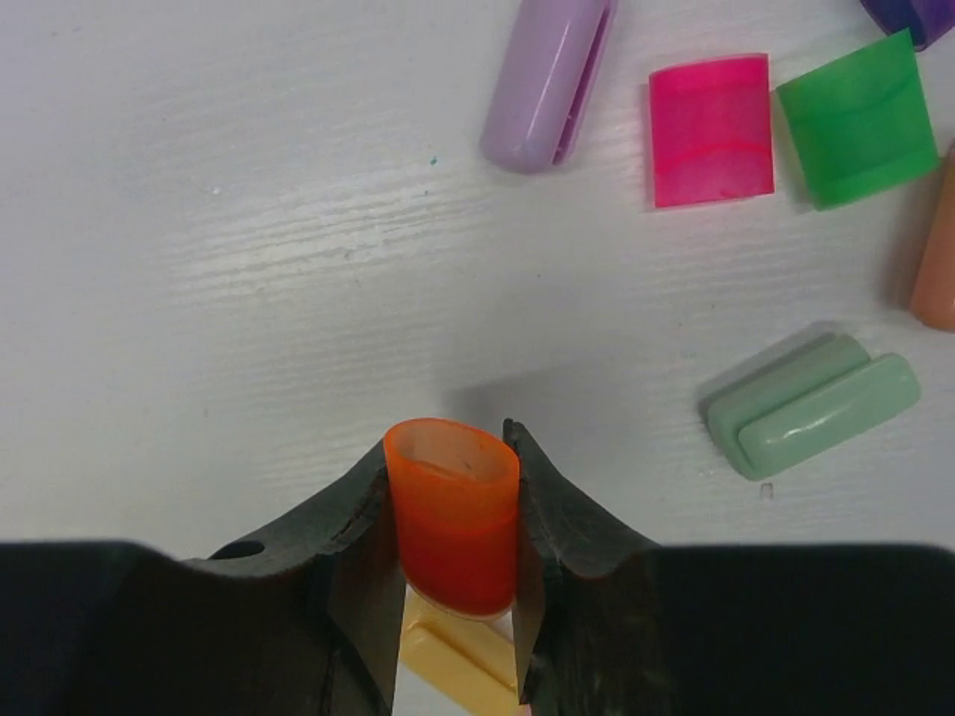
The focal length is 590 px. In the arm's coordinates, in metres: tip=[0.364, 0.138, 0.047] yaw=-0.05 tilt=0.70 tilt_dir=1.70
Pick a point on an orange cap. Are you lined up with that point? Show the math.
Orange cap: pixel (452, 473)
Going straight down, the gripper lands at: (472, 416)
Gap right in the picture ≈ 0.007 m (as if seen from straight overhead; perspective puts the point's pixel left of the landing spot)
Gap up in the picture ≈ 0.006 m (as if seen from straight overhead; perspective puts the point's pixel below the landing spot)
Picture right, in the arm's axes = (cos(yaw), sin(yaw)) = (cos(-0.05), sin(-0.05)) = (0.999, -0.050)
Picture up, in the arm's axes = (-sin(yaw), cos(yaw)) = (0.050, 0.999)
Move = gap right * picture right + gap up * picture up = 0.007 * (0.999, -0.050) + 0.006 * (0.050, 0.999) = (0.007, 0.006) m
New position = tip + move = (0.364, 0.138) + (0.007, 0.006) = (0.371, 0.144) m
Distance to move = sqrt(0.007^2 + 0.006^2) = 0.009 m
Lined up (within 0.02 m)? 0.009 < 0.02, so yes
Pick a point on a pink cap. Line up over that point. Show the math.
Pink cap: pixel (708, 105)
Going straight down, the gripper lands at: (472, 416)
Gap right in the picture ≈ 0.057 m
Gap up in the picture ≈ 0.078 m
Picture right, in the arm's axes = (cos(yaw), sin(yaw)) = (cos(-0.05), sin(-0.05)) = (0.999, -0.050)
Picture up, in the arm's axes = (-sin(yaw), cos(yaw)) = (0.050, 0.999)
Move = gap right * picture right + gap up * picture up = 0.057 * (0.999, -0.050) + 0.078 * (0.050, 0.999) = (0.061, 0.075) m
New position = tip + move = (0.364, 0.138) + (0.061, 0.075) = (0.425, 0.213) m
Distance to move = sqrt(0.061^2 + 0.075^2) = 0.097 m
Already lined up (within 0.02 m)? 0.097 >= 0.02, so no
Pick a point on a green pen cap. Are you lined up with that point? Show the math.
Green pen cap: pixel (857, 112)
Going straight down, the gripper lands at: (472, 416)
Gap right in the picture ≈ 0.088 m
Gap up in the picture ≈ 0.075 m
Picture right, in the arm's axes = (cos(yaw), sin(yaw)) = (cos(-0.05), sin(-0.05)) = (0.999, -0.050)
Picture up, in the arm's axes = (-sin(yaw), cos(yaw)) = (0.050, 0.999)
Move = gap right * picture right + gap up * picture up = 0.088 * (0.999, -0.050) + 0.075 * (0.050, 0.999) = (0.092, 0.071) m
New position = tip + move = (0.364, 0.138) + (0.092, 0.071) = (0.456, 0.209) m
Distance to move = sqrt(0.092^2 + 0.071^2) = 0.116 m
Lined up (within 0.02 m)? 0.116 >= 0.02, so no
